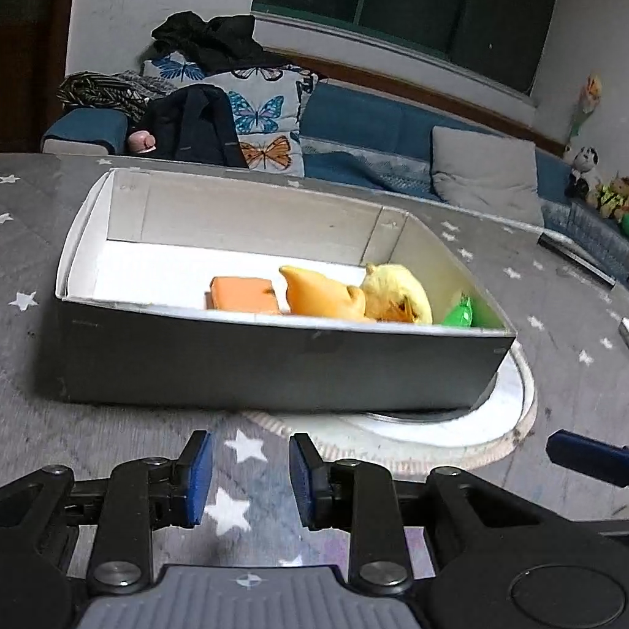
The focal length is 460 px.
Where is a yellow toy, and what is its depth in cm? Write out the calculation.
Position in the image: (314, 295)
Edge pixels: (288, 289), (364, 298)
Size in pixels = √((364 - 288)² + (298 - 289)²) = 77 px
Actual size ≈ 5.1 cm
Distance = focal length · actual size / size in pixels = 460 · 5.1 / 77 = 30.5 cm
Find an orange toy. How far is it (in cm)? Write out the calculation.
Position in the image: (249, 295)
Edge pixels: (211, 293), (276, 296)
Size in pixels = √((276 - 211)² + (296 - 293)²) = 65 px
Actual size ≈ 4.5 cm
Distance = focal length · actual size / size in pixels = 460 · 4.5 / 65 = 31.8 cm
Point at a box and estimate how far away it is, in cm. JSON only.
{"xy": [150, 237], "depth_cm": 37.5}
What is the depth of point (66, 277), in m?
0.21
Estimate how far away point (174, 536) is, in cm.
19.2
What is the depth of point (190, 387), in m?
0.24
